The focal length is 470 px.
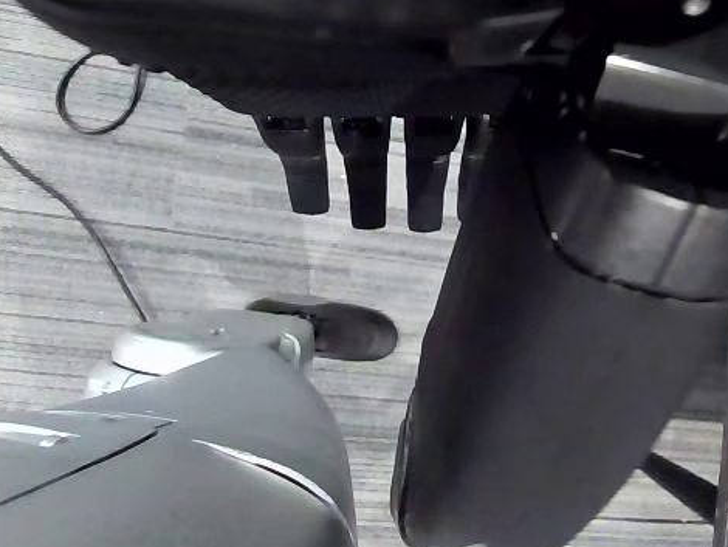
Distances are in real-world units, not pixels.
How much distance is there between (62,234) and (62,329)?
113 mm

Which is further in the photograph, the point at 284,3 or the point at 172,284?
the point at 172,284

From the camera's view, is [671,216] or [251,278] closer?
[671,216]

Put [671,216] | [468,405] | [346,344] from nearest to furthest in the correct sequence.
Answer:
[671,216], [468,405], [346,344]

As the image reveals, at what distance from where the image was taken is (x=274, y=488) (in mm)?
137

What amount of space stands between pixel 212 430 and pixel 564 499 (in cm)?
12.5

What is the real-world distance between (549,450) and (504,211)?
4.1 centimetres

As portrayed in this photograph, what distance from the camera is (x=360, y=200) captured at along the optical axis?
6.73 inches

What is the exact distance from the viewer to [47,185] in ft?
2.016

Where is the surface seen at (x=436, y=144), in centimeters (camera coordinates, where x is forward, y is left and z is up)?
(12.8, -2.0, 3.6)

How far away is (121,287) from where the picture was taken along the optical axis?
622 millimetres

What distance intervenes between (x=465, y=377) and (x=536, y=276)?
0.077ft

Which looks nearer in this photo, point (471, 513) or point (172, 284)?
point (471, 513)

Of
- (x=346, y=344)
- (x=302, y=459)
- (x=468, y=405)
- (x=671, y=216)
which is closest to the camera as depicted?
(x=671, y=216)

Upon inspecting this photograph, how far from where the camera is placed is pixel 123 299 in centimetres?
62.3

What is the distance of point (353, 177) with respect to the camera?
0.510 feet

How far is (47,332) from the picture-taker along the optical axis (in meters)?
0.628

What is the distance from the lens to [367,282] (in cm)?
61.7

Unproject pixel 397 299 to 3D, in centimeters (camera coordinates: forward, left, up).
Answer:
(61.8, -4.4, -3.4)

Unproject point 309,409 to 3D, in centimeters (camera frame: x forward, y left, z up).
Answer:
(22.7, 2.5, -6.3)

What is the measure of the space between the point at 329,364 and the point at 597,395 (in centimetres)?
56.8

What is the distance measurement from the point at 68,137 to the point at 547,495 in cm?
68.3

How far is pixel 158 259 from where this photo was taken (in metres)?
0.617
